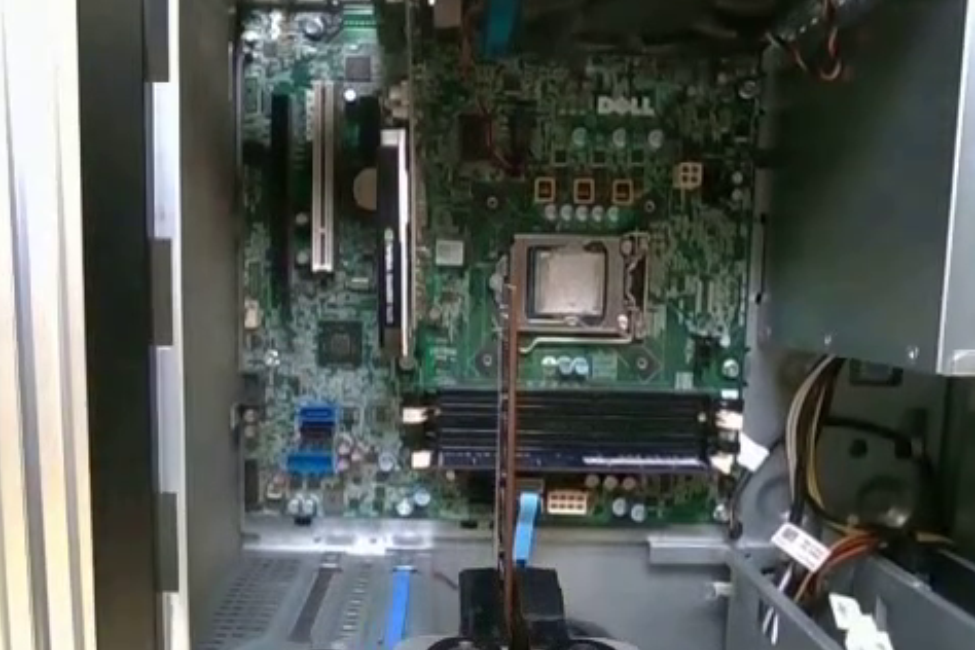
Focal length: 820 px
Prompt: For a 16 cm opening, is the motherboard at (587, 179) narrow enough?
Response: no

